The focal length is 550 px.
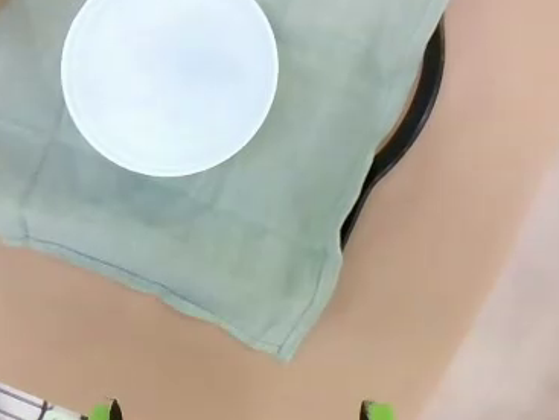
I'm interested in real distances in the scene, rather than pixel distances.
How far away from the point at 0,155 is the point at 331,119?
0.21 m

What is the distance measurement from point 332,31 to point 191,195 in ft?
0.44

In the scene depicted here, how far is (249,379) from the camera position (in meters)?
0.39

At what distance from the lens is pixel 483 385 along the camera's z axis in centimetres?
139.6

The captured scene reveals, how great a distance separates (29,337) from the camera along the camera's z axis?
373 mm

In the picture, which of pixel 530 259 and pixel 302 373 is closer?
pixel 302 373

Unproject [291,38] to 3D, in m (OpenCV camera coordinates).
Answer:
(0.008, -0.104, 0.326)

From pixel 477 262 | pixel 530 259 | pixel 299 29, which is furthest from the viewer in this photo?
pixel 530 259

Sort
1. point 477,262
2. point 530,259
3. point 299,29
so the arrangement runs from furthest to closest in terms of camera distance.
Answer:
1. point 530,259
2. point 477,262
3. point 299,29

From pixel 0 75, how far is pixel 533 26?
13.80 inches

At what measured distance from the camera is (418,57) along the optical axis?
31.2 centimetres

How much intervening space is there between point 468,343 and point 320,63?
47.78 inches

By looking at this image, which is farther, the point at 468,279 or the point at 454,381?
the point at 454,381

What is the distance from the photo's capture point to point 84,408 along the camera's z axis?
388 mm

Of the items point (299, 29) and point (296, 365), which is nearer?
point (299, 29)

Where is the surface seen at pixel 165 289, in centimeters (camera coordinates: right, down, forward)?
(-7.6, 5.3, 36.2)

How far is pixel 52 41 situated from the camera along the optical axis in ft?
1.06

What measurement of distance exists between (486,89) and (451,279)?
0.13m

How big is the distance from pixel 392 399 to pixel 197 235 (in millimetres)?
192

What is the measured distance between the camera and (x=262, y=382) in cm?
38.6

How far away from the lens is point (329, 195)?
1.123 ft

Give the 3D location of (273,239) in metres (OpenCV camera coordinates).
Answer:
(-0.004, 0.018, 0.346)

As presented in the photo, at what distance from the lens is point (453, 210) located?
360 millimetres
